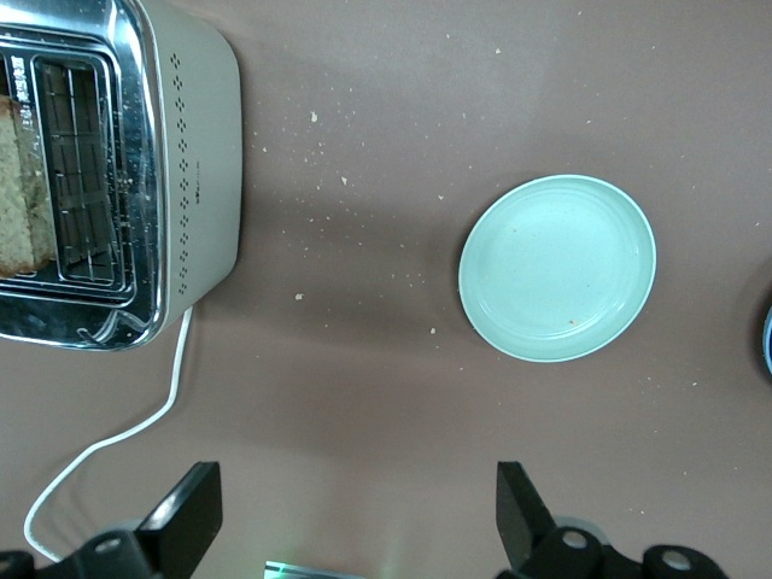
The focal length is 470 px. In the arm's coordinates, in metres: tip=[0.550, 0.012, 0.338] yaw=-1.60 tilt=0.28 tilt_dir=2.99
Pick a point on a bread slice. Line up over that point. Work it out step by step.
Bread slice: at (17, 194)
Spot straight below the gripper: (390, 236)
Offset right in the image ≈ -0.222 m
Offset up in the image ≈ 0.078 m
Image right, in the arm's axes = (cos(yaw), sin(yaw)) = (cos(-1.60), sin(-1.60)) = (-0.029, -1.000)
Image up, in the arm's axes = (-sin(yaw), cos(yaw)) = (1.000, -0.029)
Move = offset right × image right + offset up × image up = -0.222 × (-0.029, -1.000) + 0.078 × (1.000, -0.029) = (0.084, 0.220) m
New position = tip + move = (0.550, 0.012) + (0.084, 0.220) = (0.634, 0.232) m
Length of the move = √(0.084² + 0.220²) = 0.235 m
Lined up before moving (within 0.02 m)? 0.235 ≥ 0.02, so no
